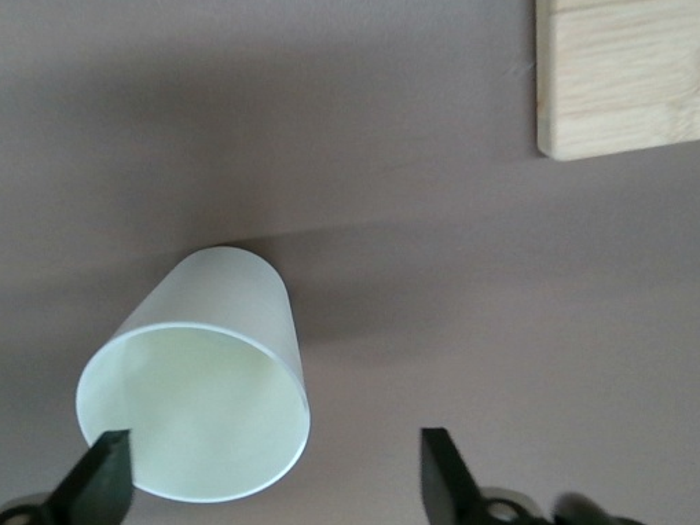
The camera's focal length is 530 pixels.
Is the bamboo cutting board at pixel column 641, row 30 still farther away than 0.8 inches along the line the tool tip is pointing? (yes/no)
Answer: yes
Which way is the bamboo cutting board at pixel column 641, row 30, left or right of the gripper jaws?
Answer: right
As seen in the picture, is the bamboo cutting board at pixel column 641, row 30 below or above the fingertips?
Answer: above
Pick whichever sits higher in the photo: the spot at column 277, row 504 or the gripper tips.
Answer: the gripper tips
